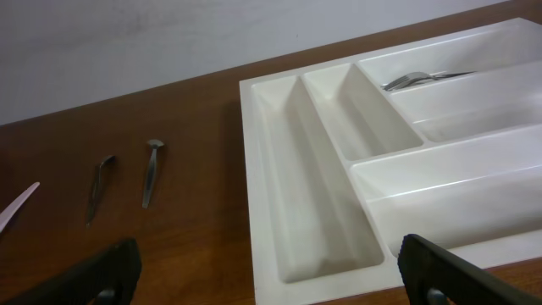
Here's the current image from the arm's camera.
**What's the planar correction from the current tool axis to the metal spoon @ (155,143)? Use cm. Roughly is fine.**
Move the gripper 18 cm left and 10 cm down.

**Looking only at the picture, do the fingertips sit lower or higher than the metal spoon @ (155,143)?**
The fingertips are lower in the picture.

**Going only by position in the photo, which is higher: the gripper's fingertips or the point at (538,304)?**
In the photo, the gripper's fingertips appear higher than the point at (538,304).

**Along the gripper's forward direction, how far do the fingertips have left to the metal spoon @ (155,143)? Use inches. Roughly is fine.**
Around 12 in to go.

